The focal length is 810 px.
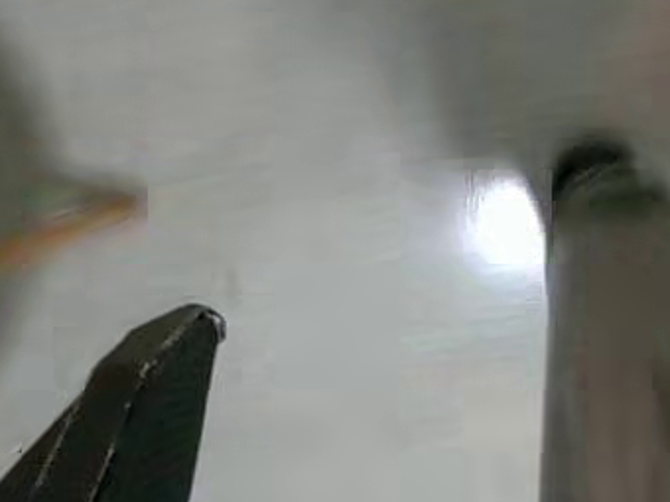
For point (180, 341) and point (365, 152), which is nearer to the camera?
point (180, 341)

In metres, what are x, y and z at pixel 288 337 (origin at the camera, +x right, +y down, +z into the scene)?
(-0.038, 0.073, 0.691)

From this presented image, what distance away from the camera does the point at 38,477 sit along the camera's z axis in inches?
3.06

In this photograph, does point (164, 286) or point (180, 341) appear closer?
point (180, 341)

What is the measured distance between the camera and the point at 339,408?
0.695m

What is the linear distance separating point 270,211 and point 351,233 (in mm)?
69

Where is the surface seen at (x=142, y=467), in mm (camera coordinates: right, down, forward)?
(-20, 23, 86)

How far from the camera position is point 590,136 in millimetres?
595

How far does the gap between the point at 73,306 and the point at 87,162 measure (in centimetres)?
13.4

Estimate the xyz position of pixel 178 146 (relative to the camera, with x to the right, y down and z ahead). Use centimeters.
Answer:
(-12.7, -8.6, 67.3)

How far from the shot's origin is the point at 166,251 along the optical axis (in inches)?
27.53

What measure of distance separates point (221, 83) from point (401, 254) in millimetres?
199

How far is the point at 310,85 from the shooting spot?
632mm

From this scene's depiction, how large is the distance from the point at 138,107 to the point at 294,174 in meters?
0.142

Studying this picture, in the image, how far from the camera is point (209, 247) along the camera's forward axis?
0.689 meters

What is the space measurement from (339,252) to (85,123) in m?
0.242

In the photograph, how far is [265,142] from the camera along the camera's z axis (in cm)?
65.3

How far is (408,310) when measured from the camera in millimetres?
662

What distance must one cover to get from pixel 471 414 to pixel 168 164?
0.327 m

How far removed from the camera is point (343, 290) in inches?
26.39
